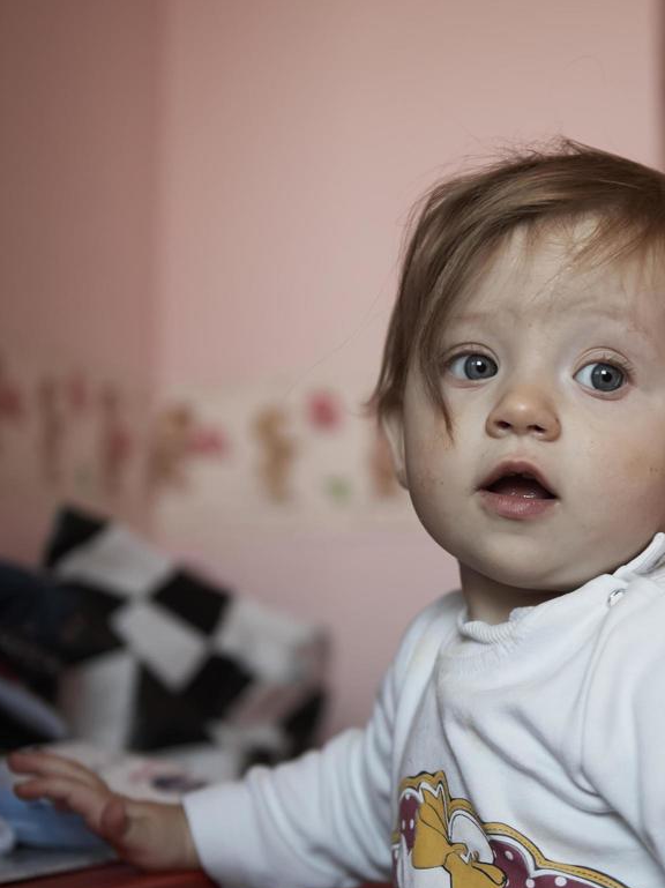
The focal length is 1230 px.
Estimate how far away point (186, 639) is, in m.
1.273
